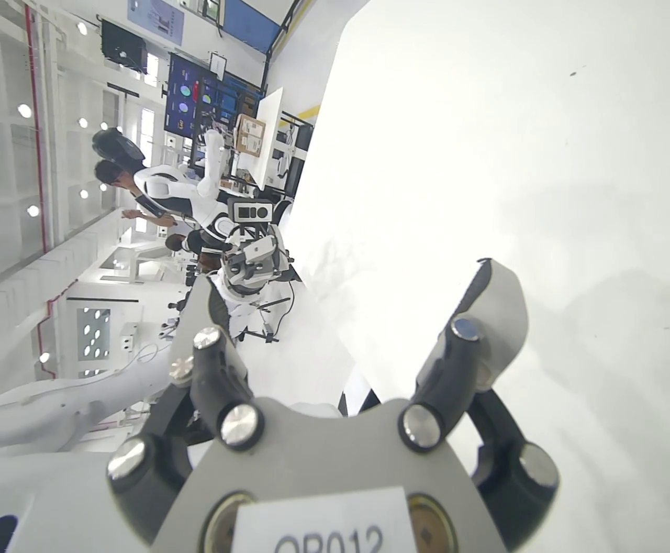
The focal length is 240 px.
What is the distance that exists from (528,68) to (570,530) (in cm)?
33.8

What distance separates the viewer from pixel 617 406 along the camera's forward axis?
0.136 meters

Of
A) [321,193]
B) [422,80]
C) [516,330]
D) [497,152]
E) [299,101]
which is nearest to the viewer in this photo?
[516,330]

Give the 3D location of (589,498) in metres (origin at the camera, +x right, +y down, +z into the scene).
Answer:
(0.143, 0.143, 0.138)

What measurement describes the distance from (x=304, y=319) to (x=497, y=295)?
6.322ft

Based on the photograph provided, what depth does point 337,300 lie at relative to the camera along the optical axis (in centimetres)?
43.7

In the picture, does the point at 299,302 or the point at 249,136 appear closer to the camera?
the point at 249,136

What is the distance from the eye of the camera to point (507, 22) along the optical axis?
220 millimetres

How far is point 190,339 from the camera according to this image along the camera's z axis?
0.082 meters

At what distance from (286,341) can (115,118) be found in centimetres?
473.4

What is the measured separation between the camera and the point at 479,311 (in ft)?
0.258

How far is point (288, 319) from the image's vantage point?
2.207 metres

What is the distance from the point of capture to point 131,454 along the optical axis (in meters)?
0.060

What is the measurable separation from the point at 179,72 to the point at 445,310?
4276mm

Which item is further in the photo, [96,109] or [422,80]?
[96,109]

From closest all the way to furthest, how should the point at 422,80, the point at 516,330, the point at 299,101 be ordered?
the point at 516,330 → the point at 422,80 → the point at 299,101

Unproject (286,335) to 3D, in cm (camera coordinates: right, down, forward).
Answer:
(-61.7, 72.5, 219.9)

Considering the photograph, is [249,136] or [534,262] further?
[249,136]

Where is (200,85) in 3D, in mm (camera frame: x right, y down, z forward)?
(-1995, -2291, 3072)

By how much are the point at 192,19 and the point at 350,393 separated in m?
5.046

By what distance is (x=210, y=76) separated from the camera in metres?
3.092

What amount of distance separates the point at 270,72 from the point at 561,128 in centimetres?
497.3

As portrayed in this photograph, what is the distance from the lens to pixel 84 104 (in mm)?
3546
